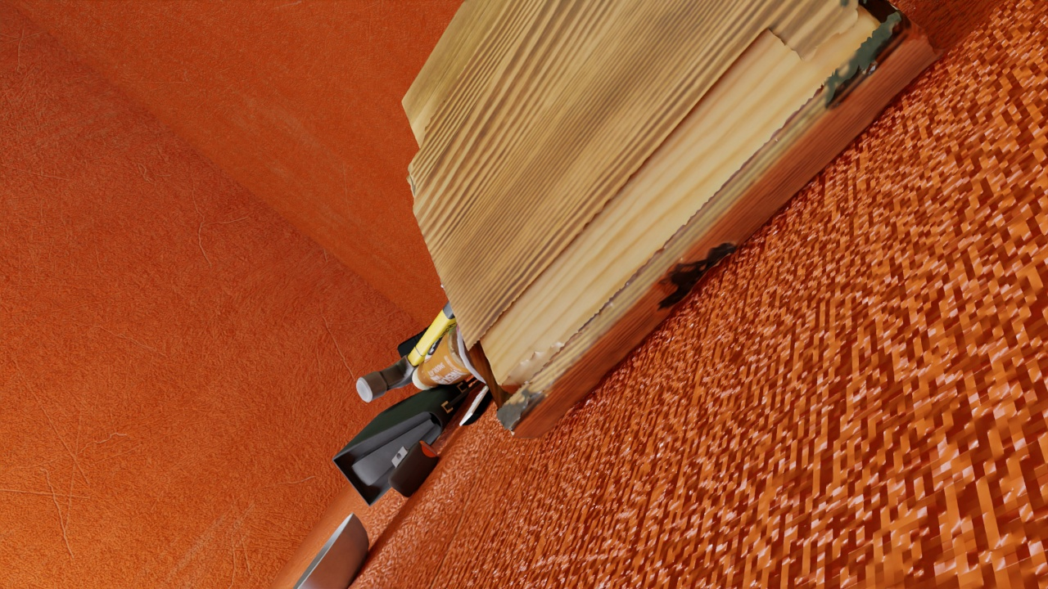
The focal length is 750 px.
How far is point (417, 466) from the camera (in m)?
0.797
